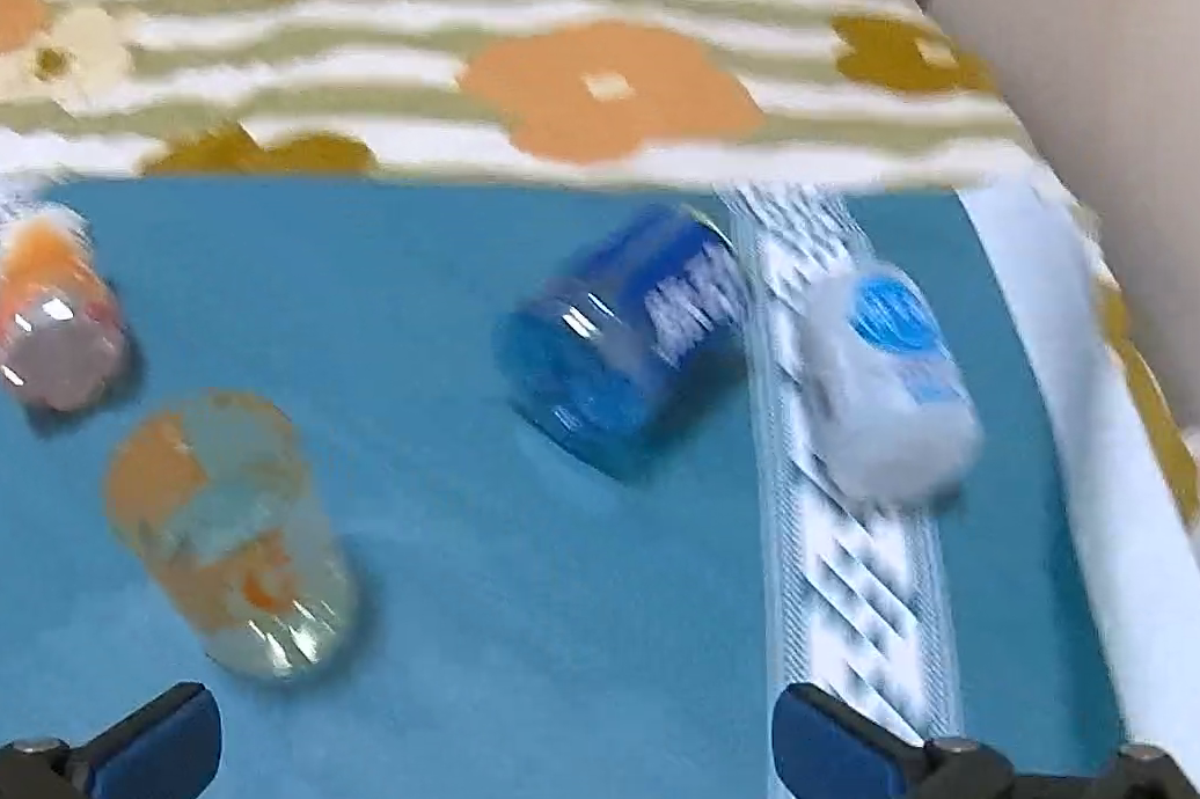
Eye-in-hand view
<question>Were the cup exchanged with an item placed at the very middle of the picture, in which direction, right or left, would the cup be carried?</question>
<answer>right</answer>
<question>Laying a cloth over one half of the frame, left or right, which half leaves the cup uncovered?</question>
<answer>right</answer>
